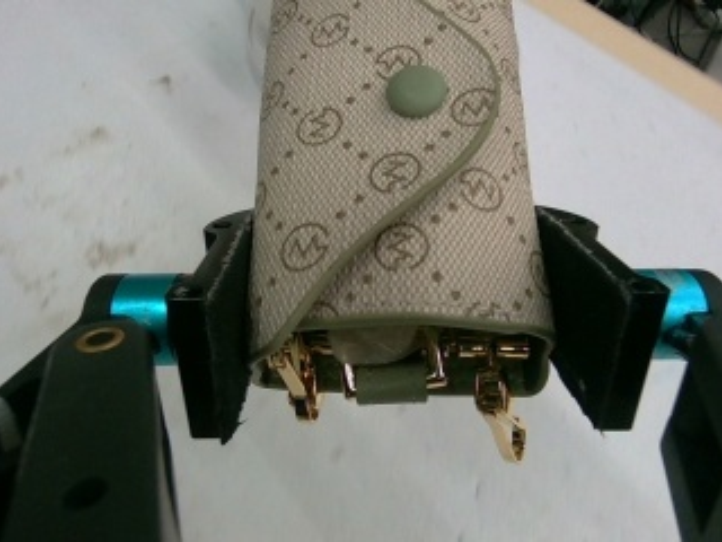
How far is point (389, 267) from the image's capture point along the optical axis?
0.09 metres

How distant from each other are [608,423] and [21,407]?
0.301 feet

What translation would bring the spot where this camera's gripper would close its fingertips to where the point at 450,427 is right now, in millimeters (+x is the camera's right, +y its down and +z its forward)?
(29, 57, 87)

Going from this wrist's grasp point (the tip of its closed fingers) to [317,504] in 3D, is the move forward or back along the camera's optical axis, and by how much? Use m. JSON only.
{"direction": "forward", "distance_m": 0.064}

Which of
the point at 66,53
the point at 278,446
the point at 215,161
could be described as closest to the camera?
the point at 278,446

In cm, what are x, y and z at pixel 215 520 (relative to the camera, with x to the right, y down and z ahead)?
(-5.1, 8.7, 17.1)

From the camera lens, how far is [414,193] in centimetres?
9.0

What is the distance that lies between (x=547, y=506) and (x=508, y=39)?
0.553ft

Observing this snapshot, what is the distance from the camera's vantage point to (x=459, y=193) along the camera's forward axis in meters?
0.09

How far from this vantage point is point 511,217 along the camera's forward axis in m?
0.09

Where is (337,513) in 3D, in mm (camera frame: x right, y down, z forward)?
(-8, 87, 176)

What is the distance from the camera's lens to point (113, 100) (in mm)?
266

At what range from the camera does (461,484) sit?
0.19m

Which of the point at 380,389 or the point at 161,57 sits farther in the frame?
the point at 161,57

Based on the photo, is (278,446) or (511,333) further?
(278,446)

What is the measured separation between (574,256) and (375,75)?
0.173 feet

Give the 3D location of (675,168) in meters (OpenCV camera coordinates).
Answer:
(0.185, -0.061, 0.289)

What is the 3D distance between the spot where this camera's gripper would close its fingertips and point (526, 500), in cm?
12.6

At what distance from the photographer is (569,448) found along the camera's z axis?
0.20 m

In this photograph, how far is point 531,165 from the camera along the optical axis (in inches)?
10.87

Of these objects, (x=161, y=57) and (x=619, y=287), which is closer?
(x=619, y=287)

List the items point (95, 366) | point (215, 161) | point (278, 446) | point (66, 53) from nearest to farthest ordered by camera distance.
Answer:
point (95, 366) → point (278, 446) → point (215, 161) → point (66, 53)

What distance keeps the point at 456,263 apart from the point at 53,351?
6.5 cm

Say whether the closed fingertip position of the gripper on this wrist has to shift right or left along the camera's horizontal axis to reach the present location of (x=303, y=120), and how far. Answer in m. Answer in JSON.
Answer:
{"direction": "left", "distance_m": 0.019}

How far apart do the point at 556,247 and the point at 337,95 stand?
0.174 ft

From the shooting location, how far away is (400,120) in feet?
0.31

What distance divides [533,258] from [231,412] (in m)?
0.06
